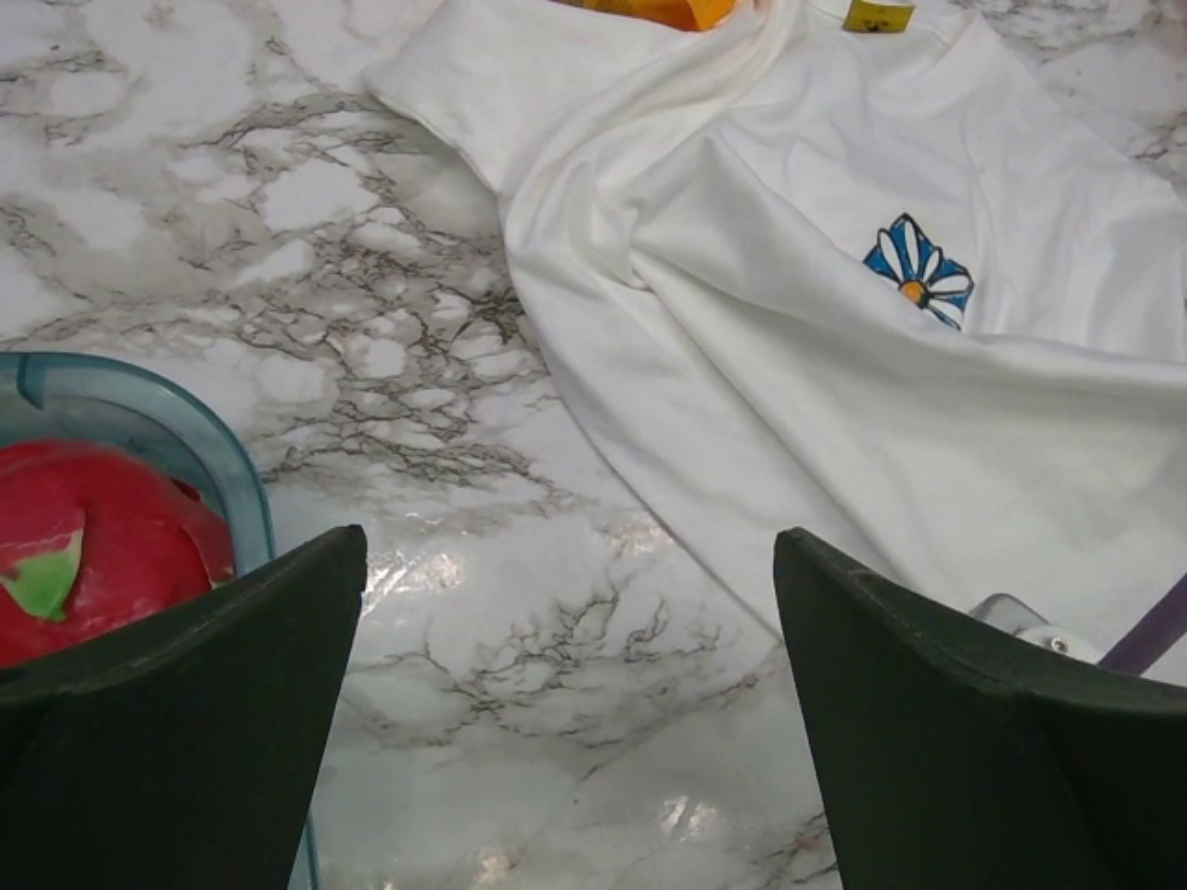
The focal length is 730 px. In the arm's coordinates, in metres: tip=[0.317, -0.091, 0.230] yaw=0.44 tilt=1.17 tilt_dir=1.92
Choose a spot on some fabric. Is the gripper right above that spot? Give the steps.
Fabric: at (846, 292)
Spot straight below the gripper: (497, 617)
Gap right in the image ~ 0.163 m
Gap up in the image ~ 0.156 m
Image right, in the arm's axes = (cos(yaw), sin(yaw)) = (cos(0.44), sin(0.44)) = (0.905, 0.426)
Image up, in the arm's axes = (-sin(yaw), cos(yaw)) = (-0.426, 0.905)
Move = gap right * image right + gap up * image up = 0.163 * (0.905, 0.426) + 0.156 * (-0.426, 0.905) = (0.081, 0.211) m
New position = tip + move = (0.317, -0.091) + (0.081, 0.211) = (0.398, 0.120) m
Distance to move = sqrt(0.081**2 + 0.211**2) = 0.226 m
Lined up (within 0.02 m)? 0.226 >= 0.02, so no
